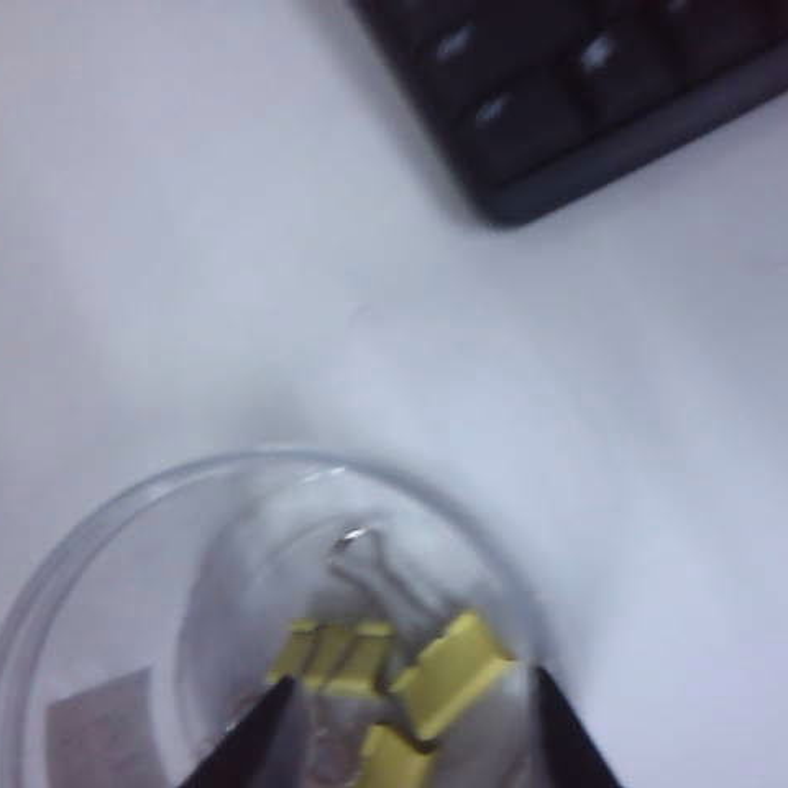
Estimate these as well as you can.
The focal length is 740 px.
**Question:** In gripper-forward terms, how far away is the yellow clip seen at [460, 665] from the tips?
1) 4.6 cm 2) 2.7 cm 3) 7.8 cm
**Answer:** 1

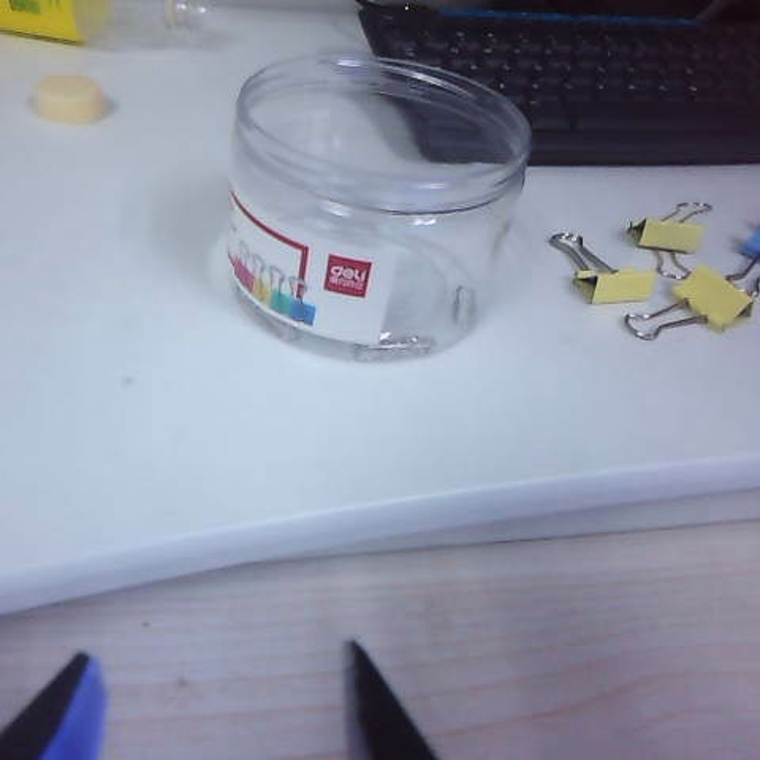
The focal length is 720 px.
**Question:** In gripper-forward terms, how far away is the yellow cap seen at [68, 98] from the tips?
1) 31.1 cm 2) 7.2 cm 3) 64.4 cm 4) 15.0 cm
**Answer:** 1

